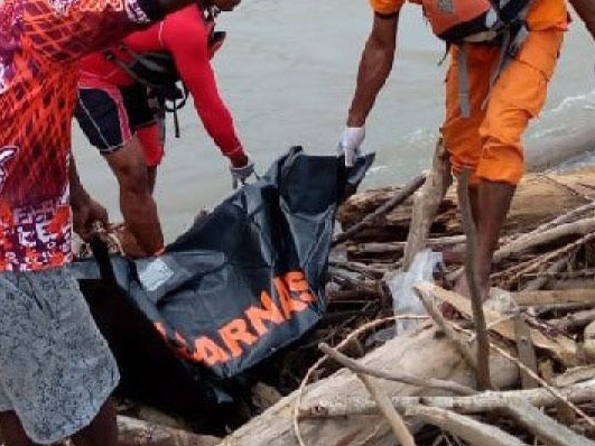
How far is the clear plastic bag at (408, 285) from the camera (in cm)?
459.8
